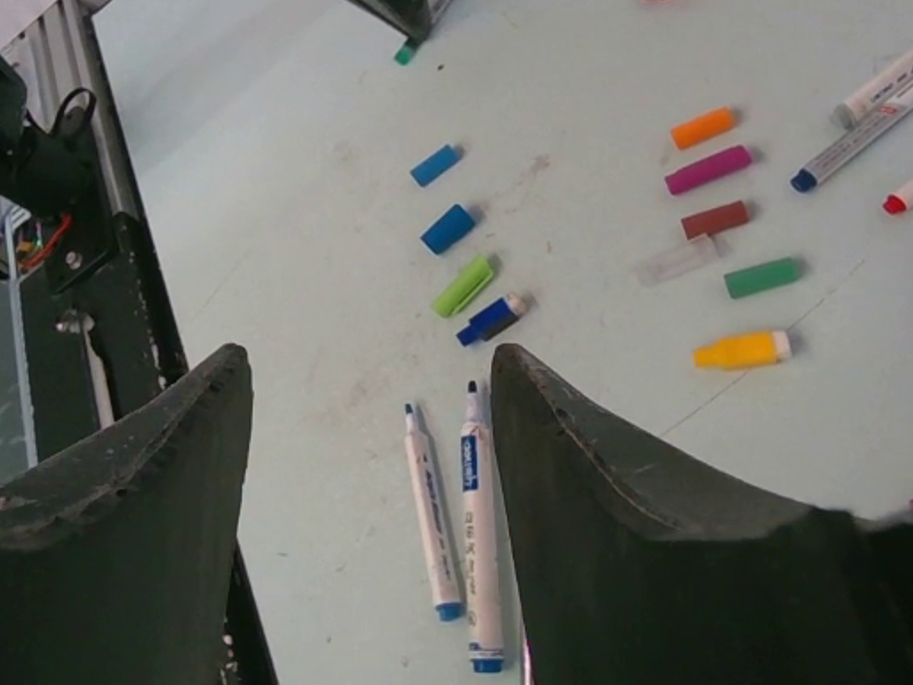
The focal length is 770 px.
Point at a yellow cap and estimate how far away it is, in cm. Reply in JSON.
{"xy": [746, 351], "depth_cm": 34.5}
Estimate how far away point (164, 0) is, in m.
0.75
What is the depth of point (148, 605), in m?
0.08
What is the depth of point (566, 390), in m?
0.12
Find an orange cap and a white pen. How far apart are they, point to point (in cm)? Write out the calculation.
Orange cap: at (694, 132), depth: about 40.7 cm
White pen: at (415, 443), depth: about 40.7 cm
Offset across the image: about 22.3 cm
Depth offset = 40.7 - 40.7 = 0.0 cm
Total distance = sqrt(offset across the image^2 + depth offset^2) = sqrt(22.3^2 + 0.0^2) = 22.3 cm
